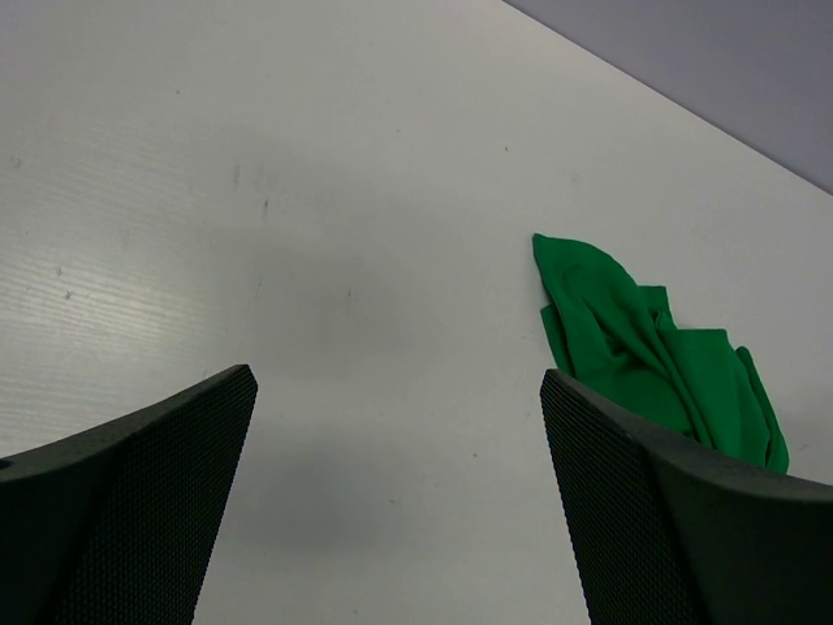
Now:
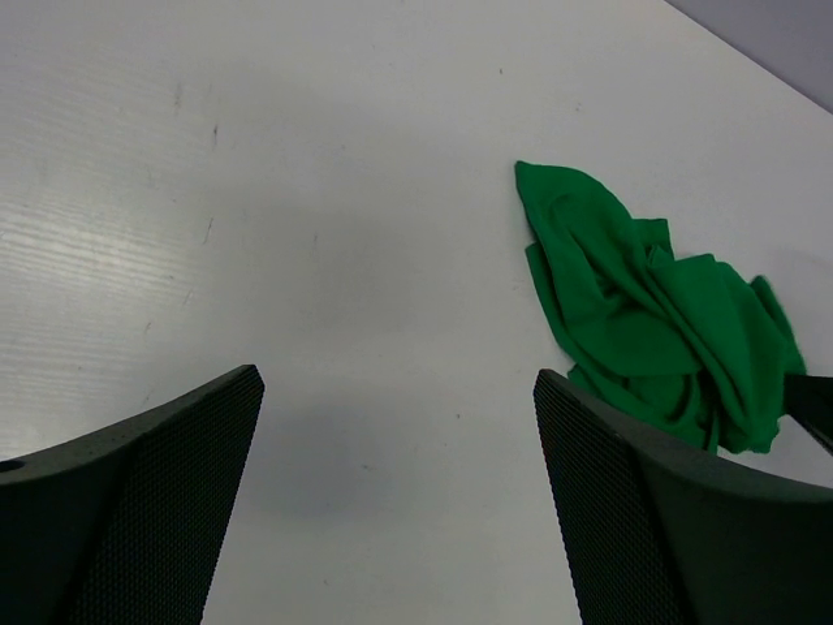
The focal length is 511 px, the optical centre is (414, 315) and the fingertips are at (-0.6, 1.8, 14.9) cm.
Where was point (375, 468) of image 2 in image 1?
[395, 503]
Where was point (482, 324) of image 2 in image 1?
[500, 376]
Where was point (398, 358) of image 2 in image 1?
[422, 404]
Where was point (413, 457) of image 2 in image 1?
[433, 494]
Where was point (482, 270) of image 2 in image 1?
[501, 328]
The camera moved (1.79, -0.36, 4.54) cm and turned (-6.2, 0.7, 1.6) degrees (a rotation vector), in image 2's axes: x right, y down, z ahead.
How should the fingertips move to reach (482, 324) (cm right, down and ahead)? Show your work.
Same point in image 1: (500, 376)
Lens distortion: small, but the point shifts too little to triangulate reliably
Estimated depth ~ 38.7 cm
Right of the camera = (x - centre x) * depth / focal length = (482 - 414) * 38.7 / 511 = 5.1 cm
Down from the camera = (y - centre y) * depth / focal length = (324 - 315) * 38.7 / 511 = 0.7 cm
From the fingertips = (right, down, depth) - fingertips = (5.1, 0.7, 38.7) - (-0.6, 1.8, 14.9) = (5.7, -1.1, 23.8) cm
Between the fingers? no
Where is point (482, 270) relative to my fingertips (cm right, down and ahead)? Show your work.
Same point in image 1: (501, 328)
Lens distortion: small, but the point shifts too little to triangulate reliably
Estimated depth ~ 38.8 cm
Right of the camera = (x - centre x) * depth / focal length = (482 - 414) * 38.8 / 511 = 5.2 cm
Down from the camera = (y - centre y) * depth / focal length = (270 - 315) * 38.8 / 511 = -3.4 cm
From the fingertips = (right, down, depth) - fingertips = (5.2, -3.4, 38.8) - (-0.6, 1.8, 14.9) = (5.8, -5.2, 23.9) cm
Between the fingers? no
